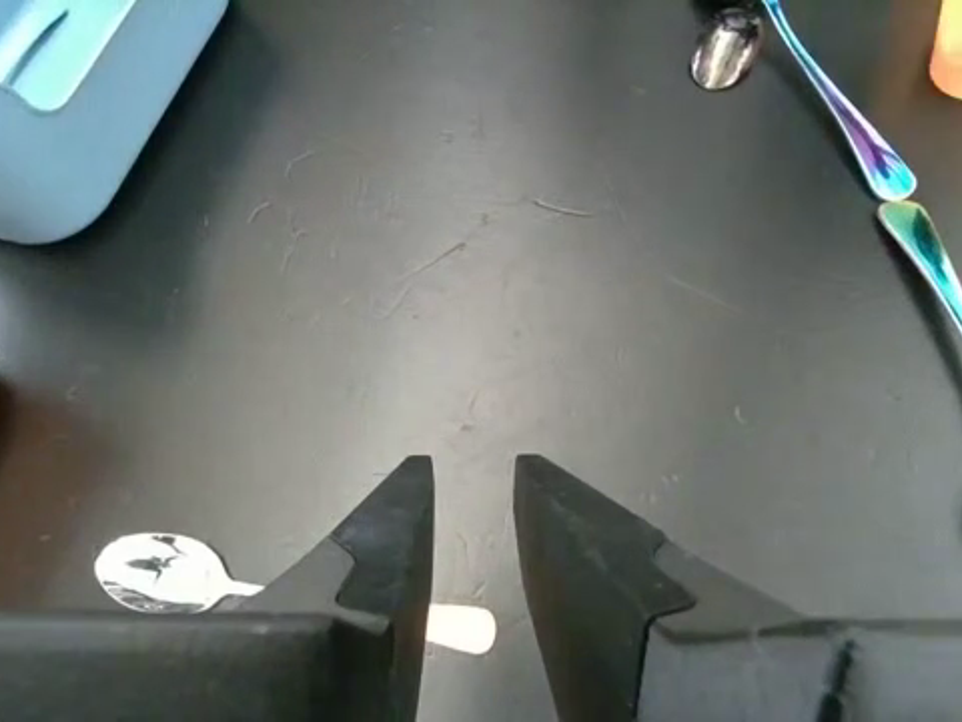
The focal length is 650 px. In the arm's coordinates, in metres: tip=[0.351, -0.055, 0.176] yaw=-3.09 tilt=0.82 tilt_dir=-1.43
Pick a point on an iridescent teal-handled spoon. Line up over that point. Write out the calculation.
Iridescent teal-handled spoon: pixel (906, 219)
Spot straight below the gripper: (480, 606)
Error right in the picture ~ 0.217 m
Error up in the picture ~ 0.172 m
Picture right, in the arm's axes = (cos(yaw), sin(yaw)) = (cos(-3.09), sin(-3.09)) = (-0.999, -0.052)
Picture up, in the arm's axes = (-sin(yaw), cos(yaw)) = (0.052, -0.999)
Move = error right * picture right + error up * picture up = 0.217 * (-0.999, -0.052) + 0.172 * (0.052, -0.999) = (-0.208, -0.183) m
Goal = tip + move = (0.351, -0.055) + (-0.208, -0.183) = (0.143, -0.238) m
Length of the move = sqrt((-0.208)**2 + (-0.183)**2) = 0.277 m
Already lined up (within 0.02 m)? 0.277 >= 0.02, so no
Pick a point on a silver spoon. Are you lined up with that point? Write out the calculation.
Silver spoon: pixel (161, 572)
Spot straight below the gripper: (480, 606)
Error right in the picture ~ -0.136 m
Error up in the picture ~ 0.014 m
Picture right, in the arm's axes = (cos(yaw), sin(yaw)) = (cos(-3.09), sin(-3.09)) = (-0.999, -0.052)
Picture up, in the arm's axes = (-sin(yaw), cos(yaw)) = (0.052, -0.999)
Move = error right * picture right + error up * picture up = -0.136 * (-0.999, -0.052) + 0.014 * (0.052, -0.999) = (0.137, -0.007) m
Goal = tip + move = (0.351, -0.055) + (0.137, -0.007) = (0.488, -0.062) m
Length of the move = sqrt(0.137**2 + (-0.007)**2) = 0.137 m
Lined up (within 0.02 m)? 0.137 >= 0.02, so no
